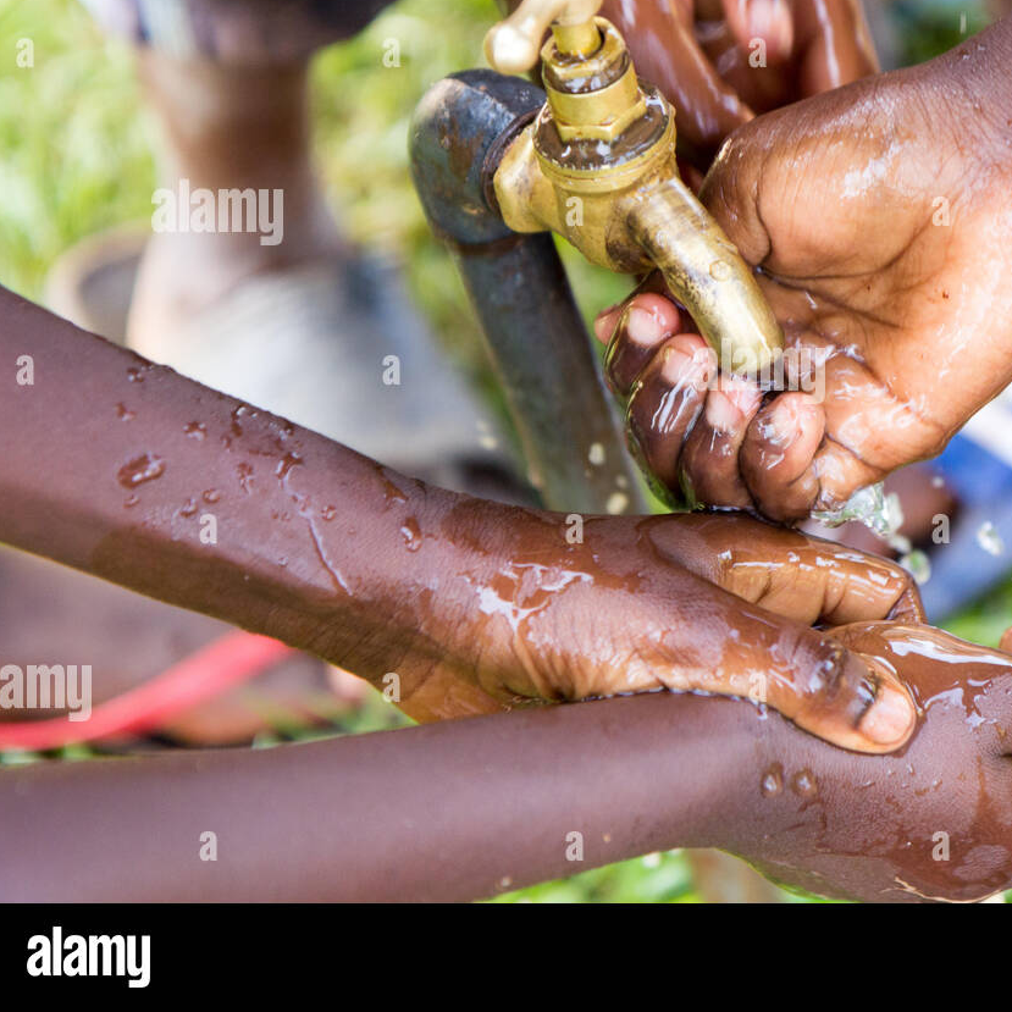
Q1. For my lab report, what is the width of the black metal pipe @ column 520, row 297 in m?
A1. Around 0.025 m, I'd say.

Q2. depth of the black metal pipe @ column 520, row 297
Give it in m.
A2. Approximately 0.520 m.

